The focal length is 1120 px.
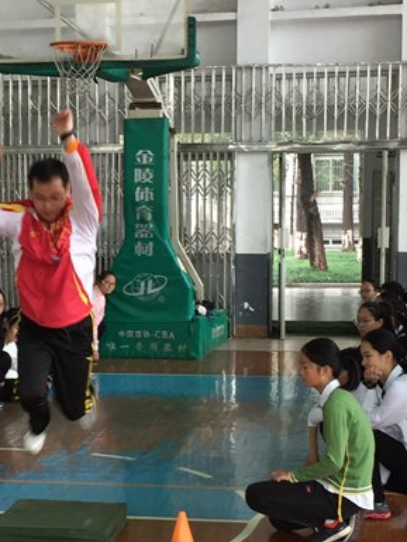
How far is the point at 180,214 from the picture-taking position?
13.5 meters

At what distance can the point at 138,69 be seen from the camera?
36.0 feet

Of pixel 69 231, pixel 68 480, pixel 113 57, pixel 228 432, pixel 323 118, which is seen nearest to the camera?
pixel 69 231

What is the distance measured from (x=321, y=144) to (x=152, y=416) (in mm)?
5533

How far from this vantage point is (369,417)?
587cm

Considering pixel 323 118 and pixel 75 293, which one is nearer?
pixel 75 293

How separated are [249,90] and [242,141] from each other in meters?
0.58

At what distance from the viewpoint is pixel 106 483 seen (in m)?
6.38

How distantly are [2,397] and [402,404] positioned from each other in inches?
158

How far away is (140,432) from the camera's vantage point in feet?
25.4

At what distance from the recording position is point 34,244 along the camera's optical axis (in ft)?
16.8

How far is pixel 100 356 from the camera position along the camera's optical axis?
11.5 m

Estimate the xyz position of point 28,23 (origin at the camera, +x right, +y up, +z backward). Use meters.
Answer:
(-1.69, 2.38, -10.90)

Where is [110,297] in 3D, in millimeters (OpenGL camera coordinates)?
(-954, -274, -11453)

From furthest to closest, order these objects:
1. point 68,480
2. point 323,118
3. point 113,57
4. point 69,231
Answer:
point 323,118 > point 113,57 > point 68,480 > point 69,231

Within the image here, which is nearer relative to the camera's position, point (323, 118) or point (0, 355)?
point (0, 355)

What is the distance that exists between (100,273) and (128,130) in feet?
4.90

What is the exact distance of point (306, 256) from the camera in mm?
15017

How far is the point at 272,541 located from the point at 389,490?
90 centimetres

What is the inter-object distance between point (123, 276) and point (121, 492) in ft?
17.8

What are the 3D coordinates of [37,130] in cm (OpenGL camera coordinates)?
(-197, 166, -1328)

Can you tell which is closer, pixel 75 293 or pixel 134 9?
pixel 75 293

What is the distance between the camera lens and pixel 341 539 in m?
5.21
